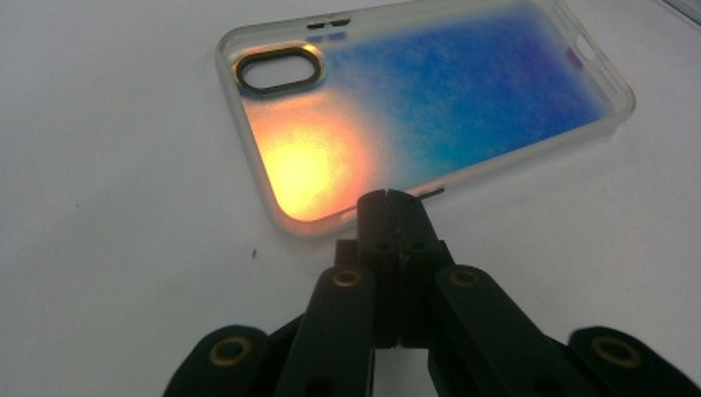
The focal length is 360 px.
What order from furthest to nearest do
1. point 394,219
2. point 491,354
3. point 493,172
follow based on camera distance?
1. point 493,172
2. point 394,219
3. point 491,354

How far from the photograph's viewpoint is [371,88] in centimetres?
13.1

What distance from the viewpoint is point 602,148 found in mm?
140

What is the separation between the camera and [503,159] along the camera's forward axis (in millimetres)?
131

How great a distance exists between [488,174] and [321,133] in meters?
0.06

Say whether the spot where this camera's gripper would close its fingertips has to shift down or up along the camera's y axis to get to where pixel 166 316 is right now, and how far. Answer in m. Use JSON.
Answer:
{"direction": "down", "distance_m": 0.024}

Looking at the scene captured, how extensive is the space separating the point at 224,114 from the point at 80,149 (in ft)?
0.14

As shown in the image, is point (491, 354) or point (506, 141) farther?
point (506, 141)

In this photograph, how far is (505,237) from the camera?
4.74 inches

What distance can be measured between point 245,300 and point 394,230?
0.161 feet

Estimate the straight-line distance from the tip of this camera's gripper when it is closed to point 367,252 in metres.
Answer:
0.04

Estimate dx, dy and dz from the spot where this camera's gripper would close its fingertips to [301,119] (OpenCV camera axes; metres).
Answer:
(-0.026, -0.034, 0.009)

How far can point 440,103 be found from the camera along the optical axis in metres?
0.13

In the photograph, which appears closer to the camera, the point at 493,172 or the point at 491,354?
the point at 491,354

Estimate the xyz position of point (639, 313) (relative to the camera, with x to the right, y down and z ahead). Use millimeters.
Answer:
(97, 38, 119)

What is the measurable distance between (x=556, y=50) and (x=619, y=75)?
3.0 centimetres

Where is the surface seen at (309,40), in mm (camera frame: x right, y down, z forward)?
(-15, -59, 134)

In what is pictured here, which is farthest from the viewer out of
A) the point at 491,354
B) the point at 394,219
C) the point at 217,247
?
the point at 217,247

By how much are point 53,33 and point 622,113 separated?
0.21m

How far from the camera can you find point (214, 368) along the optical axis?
0.05m

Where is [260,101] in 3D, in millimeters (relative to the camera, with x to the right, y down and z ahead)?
(-31, -33, 122)

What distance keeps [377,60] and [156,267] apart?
0.338 feet

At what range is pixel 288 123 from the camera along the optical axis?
0.12m

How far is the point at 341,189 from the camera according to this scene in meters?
0.12

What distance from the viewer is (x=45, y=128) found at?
0.353 feet

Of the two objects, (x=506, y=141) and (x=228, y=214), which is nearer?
(x=228, y=214)

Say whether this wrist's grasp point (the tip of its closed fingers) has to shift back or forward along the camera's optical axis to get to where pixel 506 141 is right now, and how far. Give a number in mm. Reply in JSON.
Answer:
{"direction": "forward", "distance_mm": 20}
